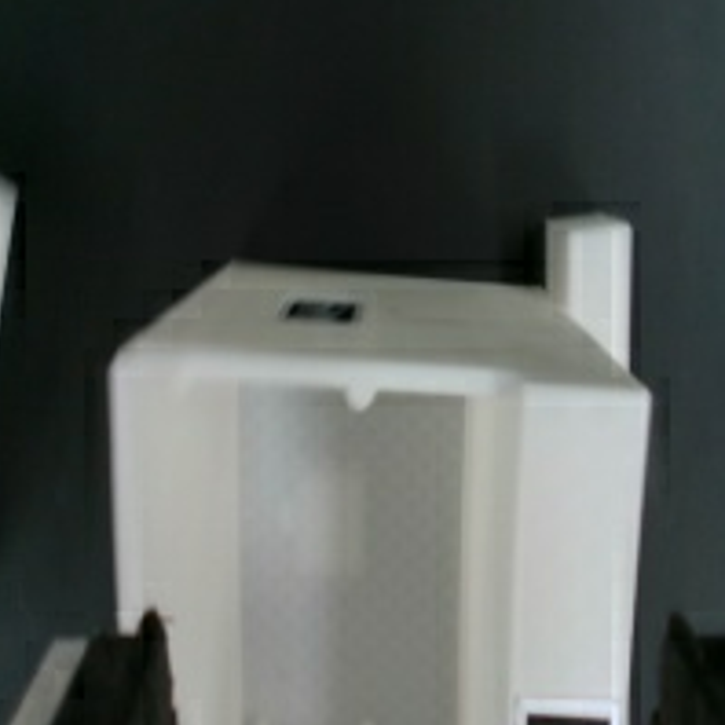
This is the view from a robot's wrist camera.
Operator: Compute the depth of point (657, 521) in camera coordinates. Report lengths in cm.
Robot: Point (657, 521) sits about 23.3 centimetres away.
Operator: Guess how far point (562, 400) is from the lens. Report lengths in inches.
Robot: Looks like 5.1 inches.
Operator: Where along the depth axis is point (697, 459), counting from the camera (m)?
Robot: I'd estimate 0.229 metres.
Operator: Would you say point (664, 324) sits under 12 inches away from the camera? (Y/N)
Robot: Y.
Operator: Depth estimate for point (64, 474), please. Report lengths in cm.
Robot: 24.4 centimetres, roughly.
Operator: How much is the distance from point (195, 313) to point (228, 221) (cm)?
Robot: 6.6 centimetres or so.
